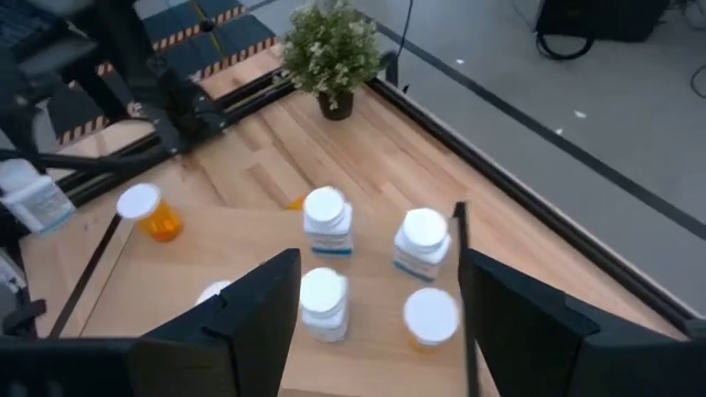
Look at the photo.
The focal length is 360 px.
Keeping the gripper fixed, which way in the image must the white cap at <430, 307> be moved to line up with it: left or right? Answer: left
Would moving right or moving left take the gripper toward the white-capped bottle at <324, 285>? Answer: left
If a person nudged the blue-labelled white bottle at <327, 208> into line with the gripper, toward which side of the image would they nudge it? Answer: right
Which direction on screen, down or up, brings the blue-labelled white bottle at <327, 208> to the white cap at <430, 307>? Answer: down
